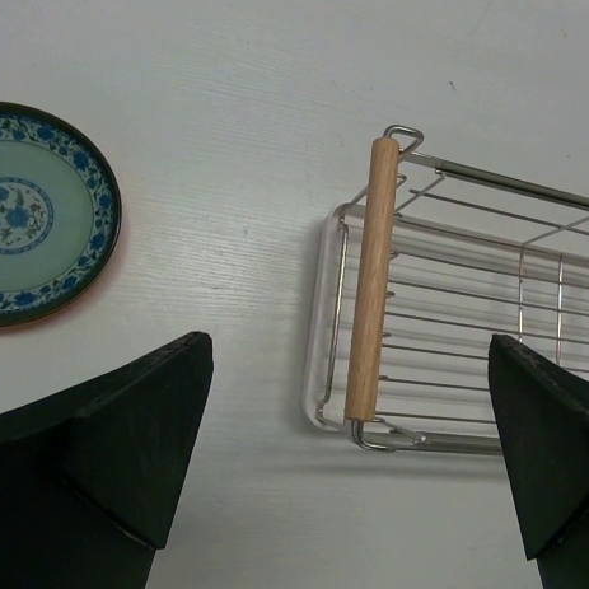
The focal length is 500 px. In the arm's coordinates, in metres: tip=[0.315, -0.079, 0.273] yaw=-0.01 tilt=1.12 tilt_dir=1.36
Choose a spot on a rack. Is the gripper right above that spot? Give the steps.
Rack: pixel (447, 255)
Spot straight below the gripper: (236, 369)
Error right in the picture ≈ 0.183 m
Error up in the picture ≈ 0.108 m
Picture right, in the arm's axes = (cos(yaw), sin(yaw)) = (cos(-0.01), sin(-0.01)) = (1.000, -0.010)
Picture up, in the arm's axes = (-sin(yaw), cos(yaw)) = (0.010, 1.000)
Move = error right × picture right + error up × picture up = 0.183 × (1.000, -0.010) + 0.108 × (0.010, 1.000) = (0.184, 0.106) m
New position = tip + move = (0.315, -0.079) + (0.184, 0.106) = (0.499, 0.027) m
Length of the move = √(0.184² + 0.106²) = 0.212 m
Lined up (within 0.02 m)? 0.212 ≥ 0.02, so no
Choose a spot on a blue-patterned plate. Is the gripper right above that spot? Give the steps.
Blue-patterned plate: pixel (42, 188)
Spot straight below the gripper: (236, 369)
Error right in the picture ≈ -0.143 m
Error up in the picture ≈ 0.123 m
Picture right, in the arm's axes = (cos(yaw), sin(yaw)) = (cos(-0.01), sin(-0.01)) = (1.000, -0.010)
Picture up, in the arm's axes = (-sin(yaw), cos(yaw)) = (0.010, 1.000)
Move = error right × picture right + error up × picture up = -0.143 × (1.000, -0.010) + 0.123 × (0.010, 1.000) = (-0.142, 0.124) m
New position = tip + move = (0.315, -0.079) + (-0.142, 0.124) = (0.173, 0.045) m
Length of the move = √((-0.142)² + 0.124²) = 0.189 m
Lined up (within 0.02 m)? 0.189 ≥ 0.02, so no
